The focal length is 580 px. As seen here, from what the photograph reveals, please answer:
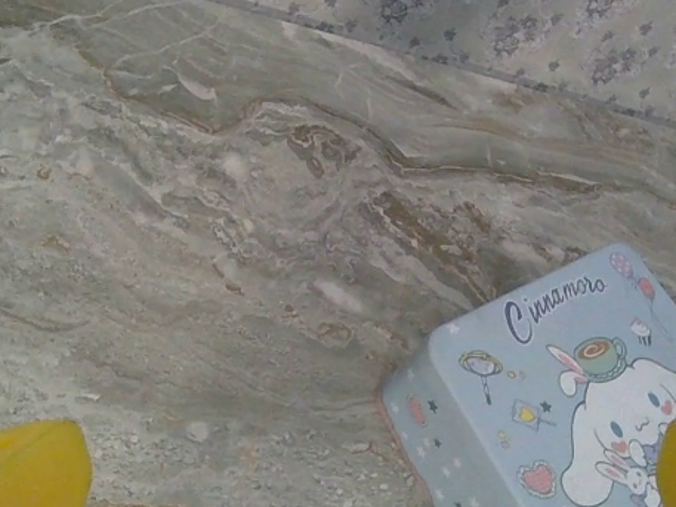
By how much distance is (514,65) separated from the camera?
21.84 inches

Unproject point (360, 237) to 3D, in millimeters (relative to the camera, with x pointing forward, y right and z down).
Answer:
(387, 15, -11)

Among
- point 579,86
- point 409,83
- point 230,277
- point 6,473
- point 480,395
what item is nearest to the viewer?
point 6,473

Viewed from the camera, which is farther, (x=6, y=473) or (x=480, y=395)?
(x=480, y=395)

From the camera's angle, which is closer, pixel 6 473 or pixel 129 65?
pixel 6 473

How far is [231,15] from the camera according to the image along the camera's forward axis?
462 mm

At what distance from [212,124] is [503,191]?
0.753 ft

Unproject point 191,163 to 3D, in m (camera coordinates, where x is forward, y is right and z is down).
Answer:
(0.373, -0.093, -0.058)

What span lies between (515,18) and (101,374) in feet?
1.47

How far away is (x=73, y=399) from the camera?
0.28 m

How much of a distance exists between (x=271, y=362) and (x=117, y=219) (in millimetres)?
121

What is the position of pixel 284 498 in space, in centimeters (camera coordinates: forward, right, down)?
(28.7, -2.6, 11.9)

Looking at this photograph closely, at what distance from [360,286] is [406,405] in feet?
0.30

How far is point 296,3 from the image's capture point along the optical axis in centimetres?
49.3

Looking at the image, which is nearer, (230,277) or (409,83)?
(230,277)

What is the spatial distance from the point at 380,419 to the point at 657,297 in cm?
17.9

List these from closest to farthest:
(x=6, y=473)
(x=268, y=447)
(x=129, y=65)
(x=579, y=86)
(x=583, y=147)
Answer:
1. (x=6, y=473)
2. (x=268, y=447)
3. (x=129, y=65)
4. (x=583, y=147)
5. (x=579, y=86)

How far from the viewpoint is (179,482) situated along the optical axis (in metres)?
0.28

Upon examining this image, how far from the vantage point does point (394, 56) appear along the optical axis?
1.651ft

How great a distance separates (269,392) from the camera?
1.023 feet

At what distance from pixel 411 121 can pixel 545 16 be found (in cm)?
17.4

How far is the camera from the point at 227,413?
30.0 cm

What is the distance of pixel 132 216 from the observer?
13.41 inches
